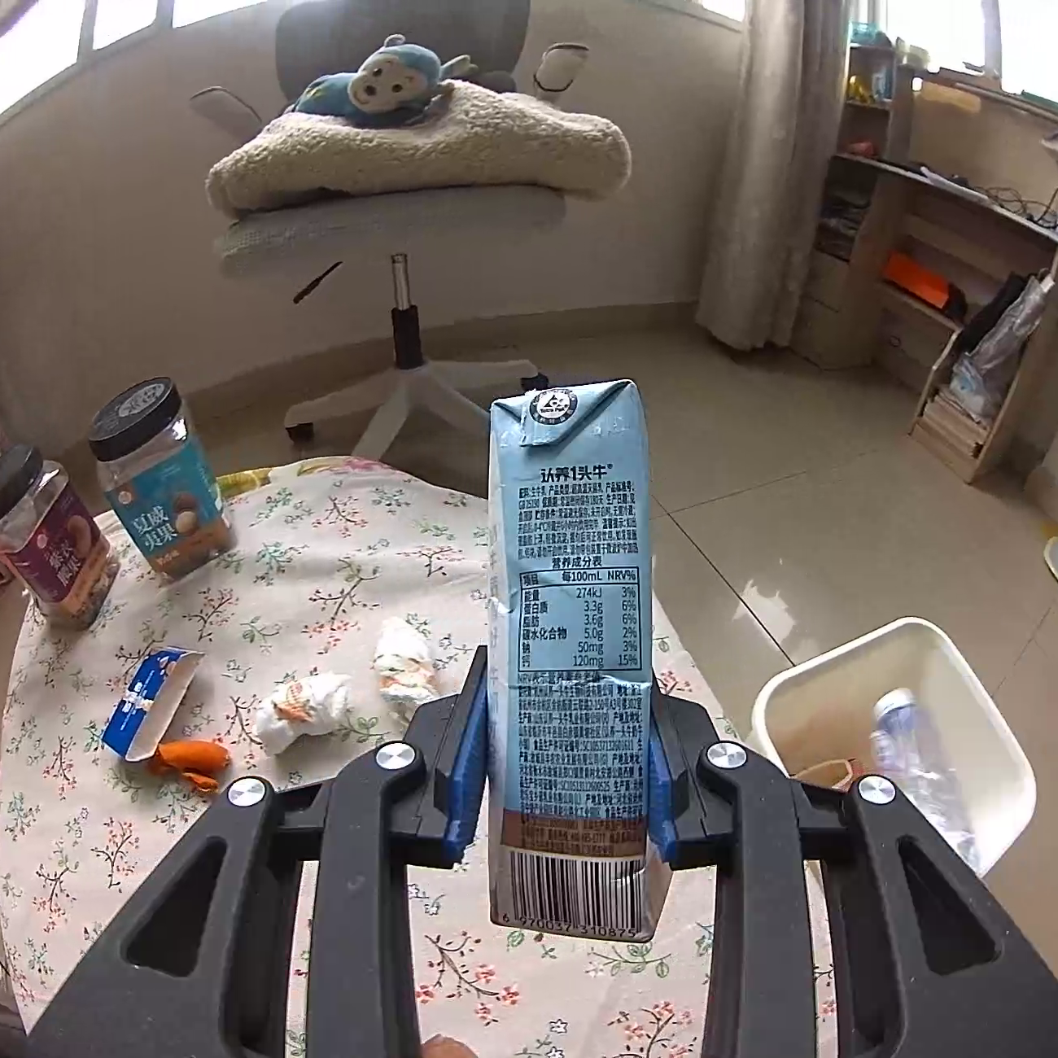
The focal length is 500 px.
(1) The location of the orange scrap @ 190,758: how do I move the small open blue box @ 149,705 there, using the camera's left/right, up/down and forward/back?
Solution: 3.8 cm to the right / 3.0 cm down / 0.3 cm back.
(2) Compared with the office chair @ 409,326, is the tall light-blue milk carton @ 572,570 down or up in the picture?
Solution: Down.
(3) Would a person carrying the bin @ 841,652 over to the office chair @ 409,326 have to move it toward the right or the left side of the photo?
Solution: Left.
(4) Taking the orange scrap @ 190,758 as the fixed target, in which direction, right or left, must the tall light-blue milk carton @ 572,570 travel within the frame?
Solution: Left.
